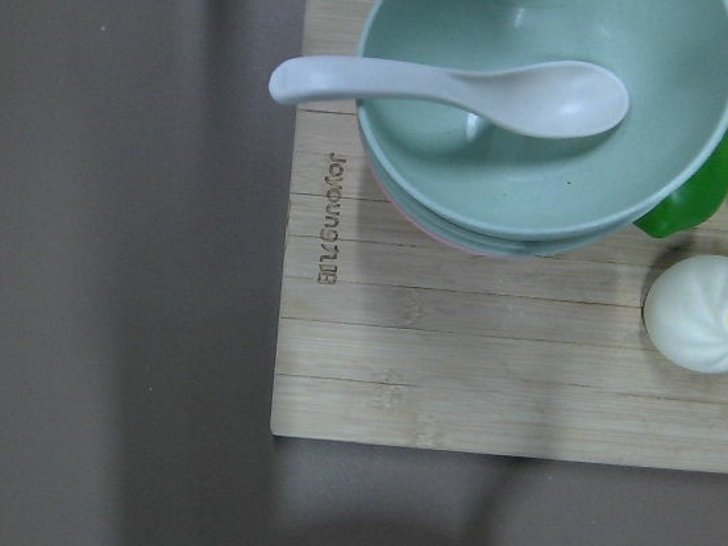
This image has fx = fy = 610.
Hey, which is nearer the camera, the wooden board at [460, 366] or the green bowl at [549, 158]?
Answer: the green bowl
What distance is pixel [41, 262] from the camera at? A rough figure will do. Say it as you would aloud.
Answer: thirty-four centimetres
farther from camera: pixel [275, 133] or pixel [404, 182]?
Answer: pixel [275, 133]
What distance separates pixel [589, 425] from the camera? A rough figure will do. Say it as you would aloud.
Answer: thirty-three centimetres
Could you estimate how far pixel [529, 534] is from the camera? A rough figure will do. Say it as you would aloud.
Answer: thirty-four centimetres
